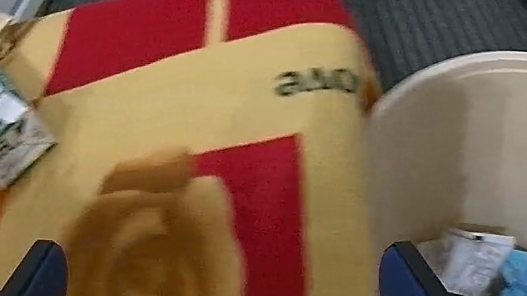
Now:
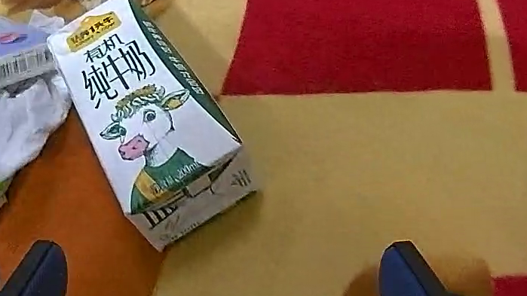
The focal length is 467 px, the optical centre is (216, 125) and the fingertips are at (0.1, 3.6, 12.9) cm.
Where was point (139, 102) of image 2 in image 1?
out of view
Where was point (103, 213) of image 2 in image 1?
out of view
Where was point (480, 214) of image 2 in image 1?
[188, 120]
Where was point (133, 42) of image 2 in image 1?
out of view
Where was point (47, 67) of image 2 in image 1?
out of view
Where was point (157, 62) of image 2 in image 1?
out of view
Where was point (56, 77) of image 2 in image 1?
out of view
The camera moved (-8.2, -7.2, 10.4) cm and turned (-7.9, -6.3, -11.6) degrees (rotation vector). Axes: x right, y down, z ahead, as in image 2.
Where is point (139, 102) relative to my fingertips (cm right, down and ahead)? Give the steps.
Same point in image 1: out of view, so can't triangulate
Depth by eye ≈ 17.7 cm
Right of the camera = (x − centre x) × depth ÷ focal length = (139 − 216) × 17.7 ÷ 467 = -2.9 cm
Down from the camera = (y − centre y) × depth ÷ focal length = (102 − 125) × 17.7 ÷ 467 = -0.9 cm
From the fingertips = (right, down, depth) − fingertips = (-2.9, -0.9, 17.7) − (0.1, 3.6, 12.9) = (-3.0, -4.5, 4.8) cm
Would the fingertips close on that exact spot? no
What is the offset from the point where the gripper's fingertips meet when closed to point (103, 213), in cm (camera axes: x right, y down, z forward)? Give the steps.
Same point in image 1: out of view, so can't triangulate
Depth by eye ≈ 19.8 cm
Right of the camera = (x − centre x) × depth ÷ focal length = (103 − 216) × 19.8 ÷ 467 = -4.8 cm
Down from the camera = (y − centre y) × depth ÷ focal length = (213 − 125) × 19.8 ÷ 467 = 3.7 cm
From the fingertips = (right, down, depth) − fingertips = (-4.8, 3.7, 19.8) − (0.1, 3.6, 12.9) = (-4.9, 0.1, 6.9) cm
Would the fingertips close on that exact spot? no
